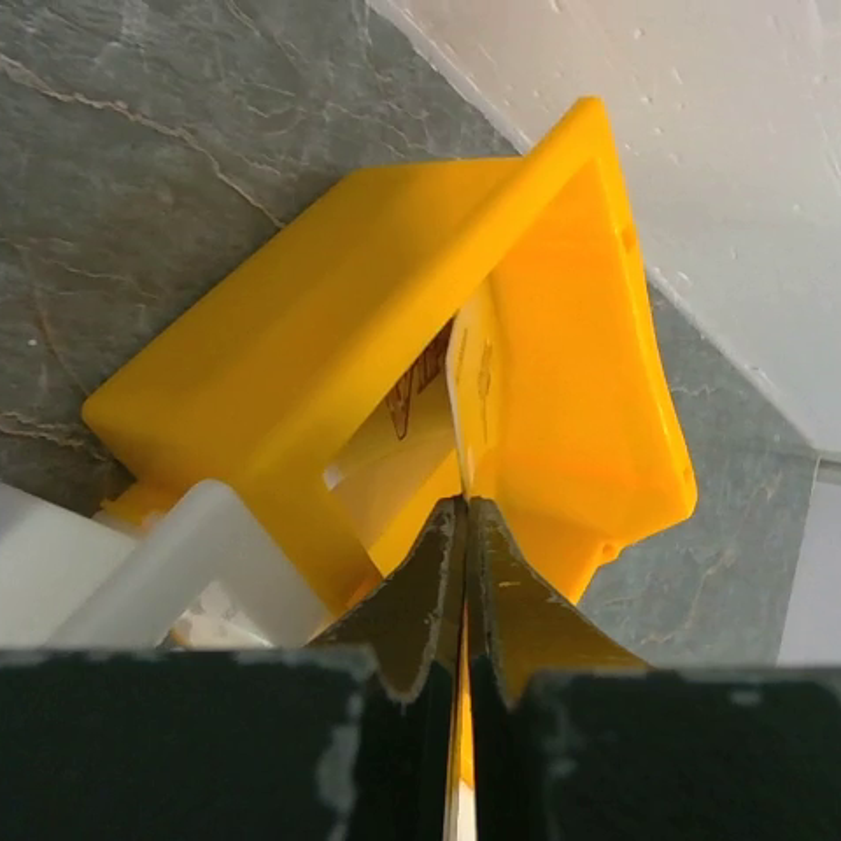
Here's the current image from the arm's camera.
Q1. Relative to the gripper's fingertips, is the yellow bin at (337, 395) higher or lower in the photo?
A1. higher

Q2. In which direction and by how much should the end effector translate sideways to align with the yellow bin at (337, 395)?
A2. 1.9 centimetres to the left

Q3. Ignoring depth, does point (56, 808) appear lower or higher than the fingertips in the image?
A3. lower

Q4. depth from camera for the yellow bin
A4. 11.7 centimetres

